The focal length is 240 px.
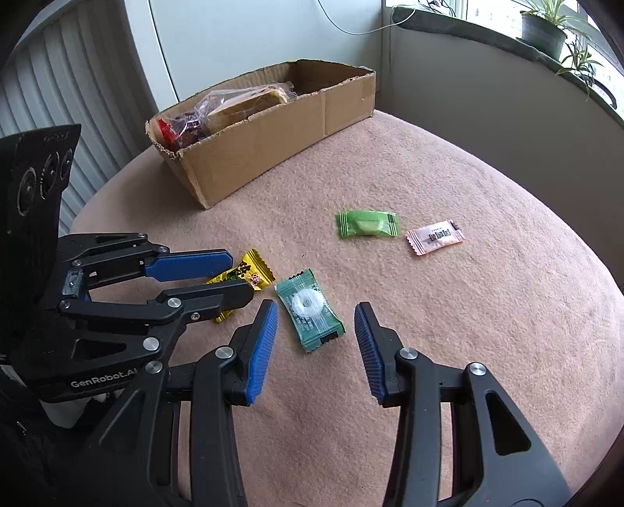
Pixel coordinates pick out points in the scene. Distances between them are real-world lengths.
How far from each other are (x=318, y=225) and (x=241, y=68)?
1.292ft

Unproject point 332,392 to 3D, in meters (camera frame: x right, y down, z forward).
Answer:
(0.010, 0.080, 0.115)

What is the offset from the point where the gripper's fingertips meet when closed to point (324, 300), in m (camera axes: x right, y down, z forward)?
(0.005, -0.004, 0.012)

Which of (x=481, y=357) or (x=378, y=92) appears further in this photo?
(x=378, y=92)

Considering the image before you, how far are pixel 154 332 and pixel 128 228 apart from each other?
0.179 meters

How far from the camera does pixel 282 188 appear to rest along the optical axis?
0.688ft

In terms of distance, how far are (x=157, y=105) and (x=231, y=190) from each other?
0.882ft

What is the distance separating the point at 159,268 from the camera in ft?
0.421

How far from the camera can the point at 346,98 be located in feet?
0.747

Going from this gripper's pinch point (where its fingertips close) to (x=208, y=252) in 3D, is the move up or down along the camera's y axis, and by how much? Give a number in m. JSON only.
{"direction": "up", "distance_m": 0.032}

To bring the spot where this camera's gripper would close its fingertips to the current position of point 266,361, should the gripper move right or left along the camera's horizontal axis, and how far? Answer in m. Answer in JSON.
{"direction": "left", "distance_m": 0.020}

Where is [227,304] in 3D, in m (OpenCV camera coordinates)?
(-0.049, 0.033, 0.128)

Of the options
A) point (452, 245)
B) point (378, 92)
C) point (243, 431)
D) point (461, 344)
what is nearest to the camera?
point (243, 431)

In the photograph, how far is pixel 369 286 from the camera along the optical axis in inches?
5.99

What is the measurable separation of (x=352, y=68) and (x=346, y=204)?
218 mm

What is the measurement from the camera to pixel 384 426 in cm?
10.0

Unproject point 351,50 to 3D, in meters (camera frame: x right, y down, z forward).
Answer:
(0.104, -0.535, 0.488)

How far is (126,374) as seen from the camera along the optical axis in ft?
0.198

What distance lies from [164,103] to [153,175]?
0.159 m

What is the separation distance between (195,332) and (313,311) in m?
0.080

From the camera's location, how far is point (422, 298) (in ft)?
0.472

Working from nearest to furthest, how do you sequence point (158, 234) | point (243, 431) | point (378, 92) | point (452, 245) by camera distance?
1. point (243, 431)
2. point (452, 245)
3. point (158, 234)
4. point (378, 92)

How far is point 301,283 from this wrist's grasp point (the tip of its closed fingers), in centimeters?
2.6

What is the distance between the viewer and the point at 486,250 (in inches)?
6.24

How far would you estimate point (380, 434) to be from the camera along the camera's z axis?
3.83 inches

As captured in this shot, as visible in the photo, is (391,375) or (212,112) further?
(212,112)

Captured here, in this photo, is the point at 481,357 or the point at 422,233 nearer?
the point at 481,357
